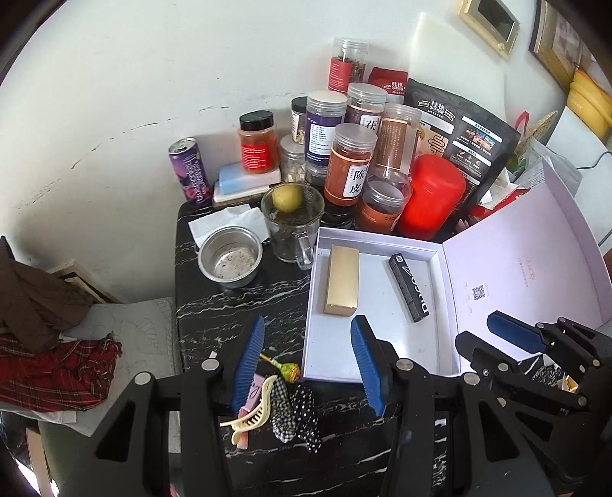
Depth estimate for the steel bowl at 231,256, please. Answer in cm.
39
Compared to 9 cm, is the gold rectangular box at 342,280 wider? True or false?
false
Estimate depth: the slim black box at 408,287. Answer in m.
0.35
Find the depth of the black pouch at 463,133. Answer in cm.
31
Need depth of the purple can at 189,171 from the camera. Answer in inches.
14
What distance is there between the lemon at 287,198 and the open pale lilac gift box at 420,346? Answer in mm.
336
